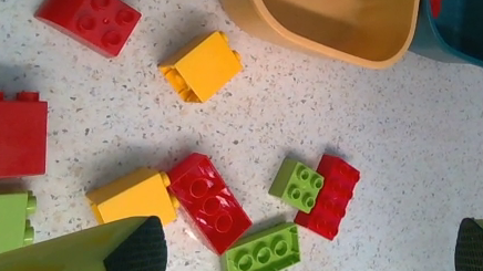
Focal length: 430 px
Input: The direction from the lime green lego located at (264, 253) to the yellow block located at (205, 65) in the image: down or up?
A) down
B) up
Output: B
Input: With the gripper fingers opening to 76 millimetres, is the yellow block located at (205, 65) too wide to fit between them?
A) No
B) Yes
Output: A
